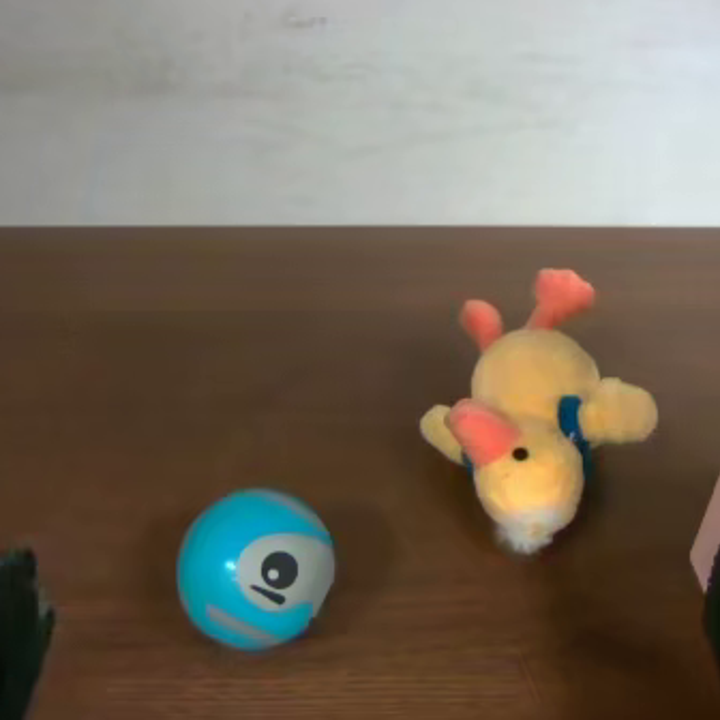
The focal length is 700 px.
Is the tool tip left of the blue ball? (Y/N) N
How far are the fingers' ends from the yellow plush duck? I'd put it at 24cm.
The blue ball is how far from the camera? Approximately 24cm.
